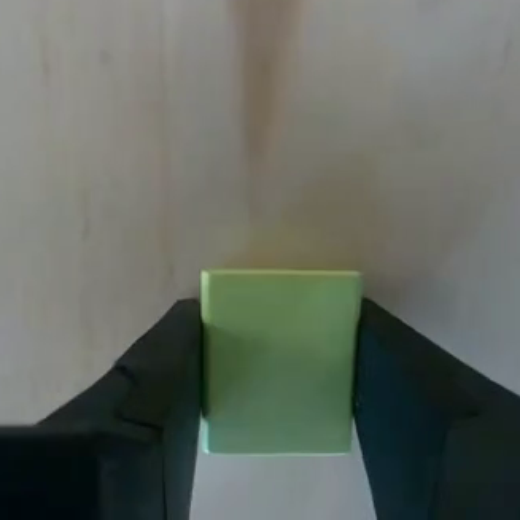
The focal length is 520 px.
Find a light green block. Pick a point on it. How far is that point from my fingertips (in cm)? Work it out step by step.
Where the fingertips would meet: pixel (275, 328), depth ≈ 11.0 cm
Light green block: pixel (279, 314), depth ≈ 9.3 cm
Ahead = object depth - fingertip depth = 9.3 - 11.0 = -1.7 cm
Right of the fingertips ≈ -0.1 cm
Down from the fingertips ≈ -0.5 cm
Straight-line distance = √(ahead² + right² + down²) = √((-1.7)² + (-0.1)² + (-0.5)²) = 1.8 cm
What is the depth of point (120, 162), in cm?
10.1
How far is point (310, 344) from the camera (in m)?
0.094
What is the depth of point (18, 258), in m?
0.105
